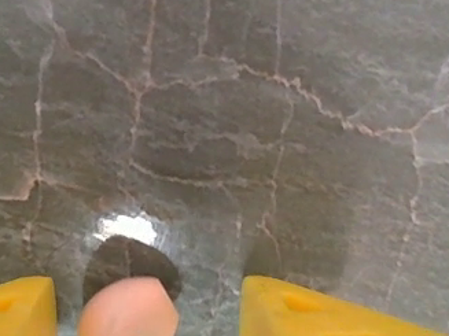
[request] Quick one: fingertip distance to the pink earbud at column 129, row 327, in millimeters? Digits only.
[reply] 9
